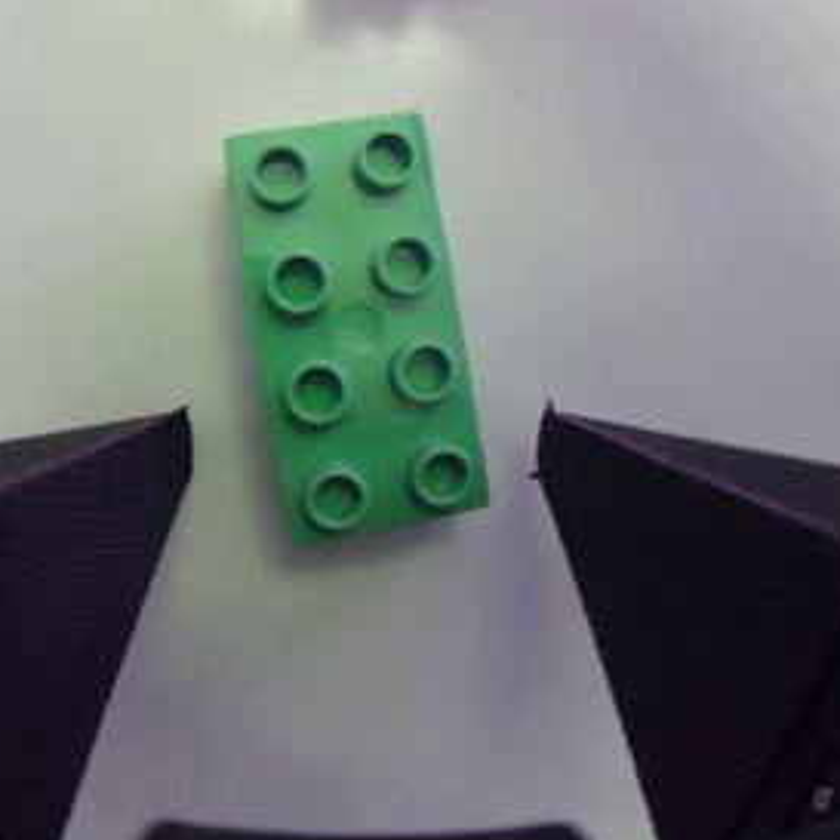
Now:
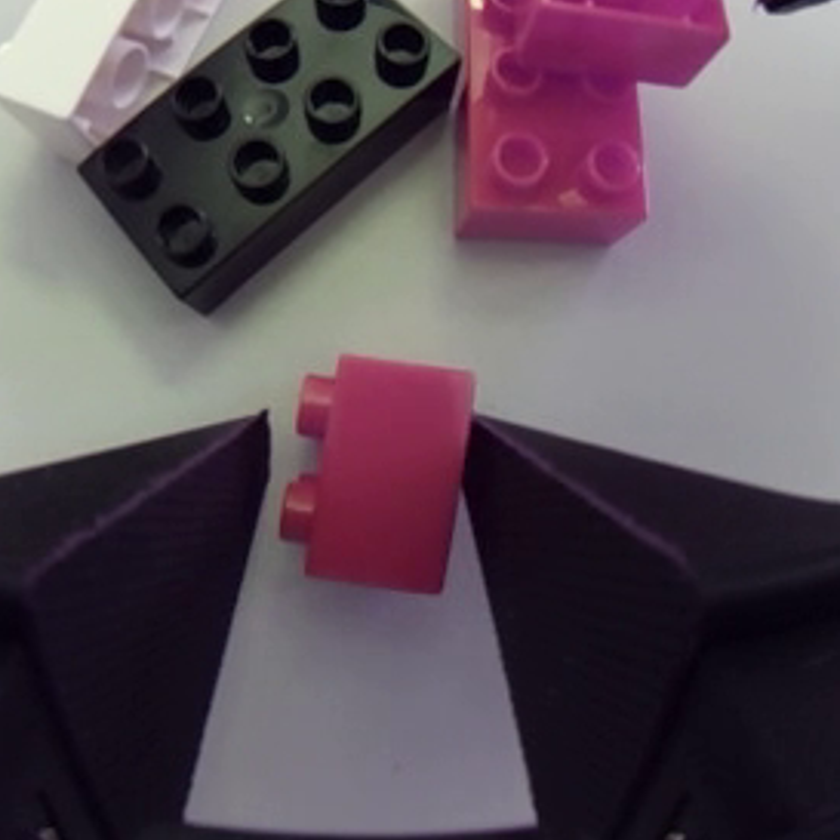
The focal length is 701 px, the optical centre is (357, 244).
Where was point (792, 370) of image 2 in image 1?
out of view
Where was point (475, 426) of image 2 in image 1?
on the gripper
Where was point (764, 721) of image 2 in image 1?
on the gripper
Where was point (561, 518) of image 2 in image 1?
on the gripper
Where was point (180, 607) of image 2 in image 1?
on the gripper
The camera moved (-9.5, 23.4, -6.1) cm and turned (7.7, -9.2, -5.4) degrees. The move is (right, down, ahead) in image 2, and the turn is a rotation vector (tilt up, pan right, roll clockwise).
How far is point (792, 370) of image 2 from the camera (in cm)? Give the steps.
In image 1: out of view, so can't triangulate
Estimated depth ~ 12.2 cm
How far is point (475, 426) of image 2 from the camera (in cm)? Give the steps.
In image 1: it moves with the camera, so can't triangulate
Estimated depth ~ 9.3 cm
